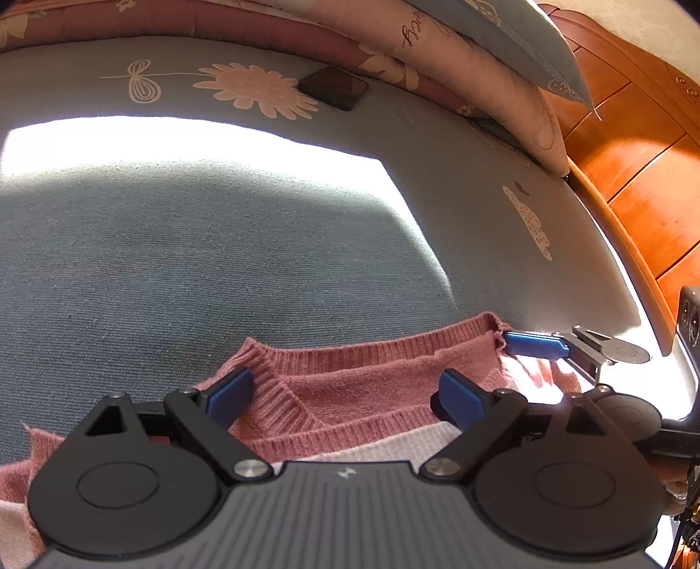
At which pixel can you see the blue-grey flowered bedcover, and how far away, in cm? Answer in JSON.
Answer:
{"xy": [218, 262], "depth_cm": 17.2}

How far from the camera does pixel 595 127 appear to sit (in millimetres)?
664

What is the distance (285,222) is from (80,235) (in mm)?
133

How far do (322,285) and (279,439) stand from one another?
0.096m

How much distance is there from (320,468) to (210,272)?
0.443 feet

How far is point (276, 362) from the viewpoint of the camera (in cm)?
15.4

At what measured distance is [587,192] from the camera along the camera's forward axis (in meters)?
0.701

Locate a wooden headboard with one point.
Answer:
[634, 145]

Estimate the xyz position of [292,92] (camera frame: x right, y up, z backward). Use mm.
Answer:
(-64, 240, -328)

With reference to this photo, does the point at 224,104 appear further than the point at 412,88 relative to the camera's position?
No

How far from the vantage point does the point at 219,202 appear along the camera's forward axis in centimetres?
19.4

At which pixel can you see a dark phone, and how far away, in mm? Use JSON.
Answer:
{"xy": [334, 89], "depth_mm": 369}

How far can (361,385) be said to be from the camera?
6.47 inches

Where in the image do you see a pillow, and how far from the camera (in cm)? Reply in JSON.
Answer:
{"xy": [460, 57], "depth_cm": 43.1}

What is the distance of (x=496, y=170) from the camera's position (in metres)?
0.469

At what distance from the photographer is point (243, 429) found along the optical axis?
0.412 feet

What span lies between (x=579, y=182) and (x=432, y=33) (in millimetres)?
629

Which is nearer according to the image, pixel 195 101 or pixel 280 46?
pixel 195 101

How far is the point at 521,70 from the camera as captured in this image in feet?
1.564

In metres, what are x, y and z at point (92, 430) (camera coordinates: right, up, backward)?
(-0.071, -0.038, -0.065)

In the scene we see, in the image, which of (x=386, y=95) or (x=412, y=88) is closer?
(x=386, y=95)
